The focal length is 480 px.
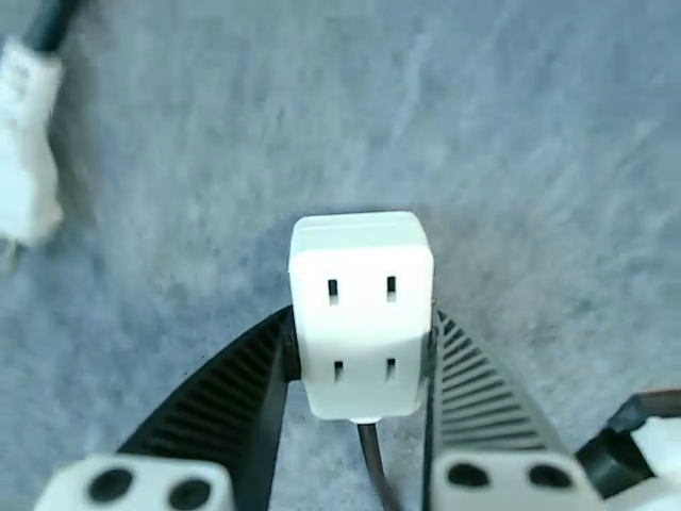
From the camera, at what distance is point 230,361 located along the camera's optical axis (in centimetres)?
10.7

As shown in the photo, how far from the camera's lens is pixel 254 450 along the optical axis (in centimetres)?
8.7

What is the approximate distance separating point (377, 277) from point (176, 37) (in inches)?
2.57

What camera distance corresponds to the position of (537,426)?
0.286ft

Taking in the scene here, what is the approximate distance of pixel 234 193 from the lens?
0.11 metres

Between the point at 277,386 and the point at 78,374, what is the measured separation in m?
0.07

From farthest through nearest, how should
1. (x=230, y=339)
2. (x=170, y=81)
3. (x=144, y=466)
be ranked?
(x=230, y=339)
(x=170, y=81)
(x=144, y=466)

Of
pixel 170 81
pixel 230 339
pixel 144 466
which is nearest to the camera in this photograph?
pixel 144 466

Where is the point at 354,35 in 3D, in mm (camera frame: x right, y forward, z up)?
(3, 101, 46)

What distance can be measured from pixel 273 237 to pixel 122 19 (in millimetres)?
55

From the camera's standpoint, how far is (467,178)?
0.378 ft

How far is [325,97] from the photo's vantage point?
10.5cm

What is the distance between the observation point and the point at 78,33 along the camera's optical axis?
96 mm

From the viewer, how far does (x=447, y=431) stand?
8.6cm

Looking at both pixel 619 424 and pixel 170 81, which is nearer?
pixel 170 81

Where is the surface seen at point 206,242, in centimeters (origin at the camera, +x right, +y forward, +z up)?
(-3.2, 11.8, 0.4)

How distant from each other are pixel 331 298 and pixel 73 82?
0.07 meters

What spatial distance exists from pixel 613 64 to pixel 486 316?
0.07 metres

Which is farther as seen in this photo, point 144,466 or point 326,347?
point 326,347

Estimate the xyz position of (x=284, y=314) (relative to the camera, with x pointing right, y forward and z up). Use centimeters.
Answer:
(-1.4, 12.8, -1.5)

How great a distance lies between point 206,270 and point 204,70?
48mm

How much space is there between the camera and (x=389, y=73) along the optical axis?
104 mm

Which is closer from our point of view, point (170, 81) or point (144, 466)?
point (144, 466)
